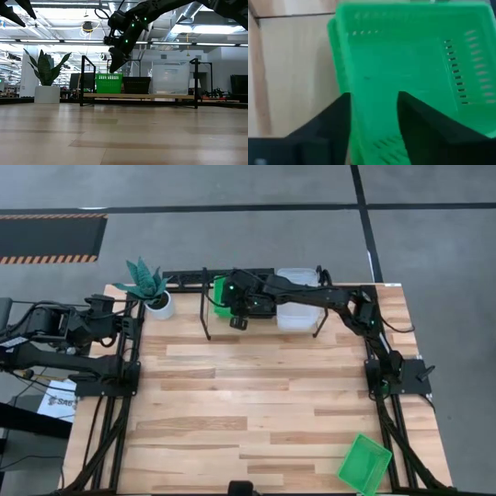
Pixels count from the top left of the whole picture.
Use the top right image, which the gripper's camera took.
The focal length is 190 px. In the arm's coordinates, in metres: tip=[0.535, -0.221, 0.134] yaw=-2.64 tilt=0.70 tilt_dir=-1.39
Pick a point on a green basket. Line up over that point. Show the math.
Green basket: pixel (418, 67)
Spot straight below the gripper: (336, 112)
Offset right in the picture ≈ 0.080 m
Offset up in the picture ≈ 0.048 m
Picture right, in the arm's axes = (cos(yaw), sin(yaw)) = (cos(-2.64), sin(-2.64)) = (-0.877, -0.481)
Picture up, in the arm's axes = (-sin(yaw), cos(yaw)) = (0.481, -0.877)
Move = offset right × picture right + offset up × picture up = 0.080 × (-0.877, -0.481) + 0.048 × (0.481, -0.877) = (-0.047, -0.081) m
Goal = tip + move = (0.535, -0.221) + (-0.047, -0.081) = (0.488, -0.302) m
Length of the move = √((-0.047)² + (-0.081)²) = 0.094 m
Lined up before moving (within 0.02 m)? 0.094 ≥ 0.02, so no
